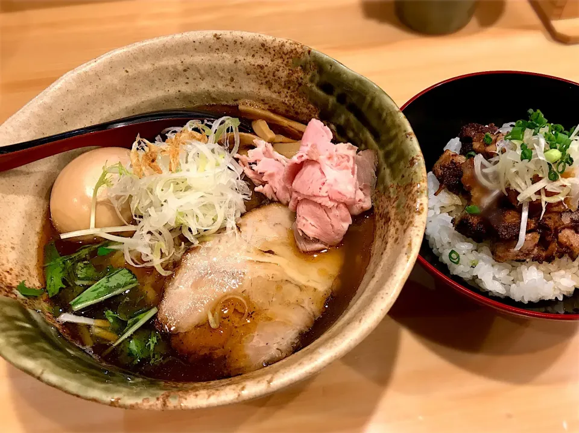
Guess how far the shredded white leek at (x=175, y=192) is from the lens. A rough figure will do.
Approx. 11 inches

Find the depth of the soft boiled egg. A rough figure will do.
Approx. 11 inches

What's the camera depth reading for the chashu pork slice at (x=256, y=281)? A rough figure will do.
Approx. 11 inches

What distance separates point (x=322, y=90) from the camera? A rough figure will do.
Approx. 11 inches

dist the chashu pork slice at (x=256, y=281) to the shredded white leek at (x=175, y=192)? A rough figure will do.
Approx. 2 inches

